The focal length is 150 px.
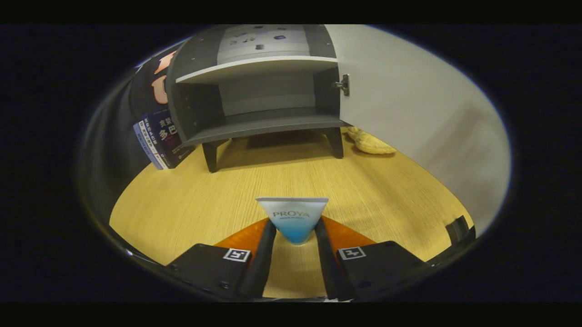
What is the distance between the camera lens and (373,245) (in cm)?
7.3

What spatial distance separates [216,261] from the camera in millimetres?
58

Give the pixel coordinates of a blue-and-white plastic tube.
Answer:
(293, 218)

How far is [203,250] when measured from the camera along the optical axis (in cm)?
6.6

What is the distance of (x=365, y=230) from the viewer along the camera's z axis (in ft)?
0.54

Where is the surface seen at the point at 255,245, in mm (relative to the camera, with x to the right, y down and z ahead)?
(-29, 68, 91)

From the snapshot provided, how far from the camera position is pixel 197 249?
0.06 metres

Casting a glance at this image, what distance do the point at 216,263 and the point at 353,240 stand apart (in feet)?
0.32

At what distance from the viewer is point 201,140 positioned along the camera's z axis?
10.24 inches

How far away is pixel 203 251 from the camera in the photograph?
2.50 inches

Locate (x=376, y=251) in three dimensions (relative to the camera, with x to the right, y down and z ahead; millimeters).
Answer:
(51, 61, 65)

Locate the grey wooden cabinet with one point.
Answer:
[254, 97]

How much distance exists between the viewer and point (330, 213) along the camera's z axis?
0.660 ft
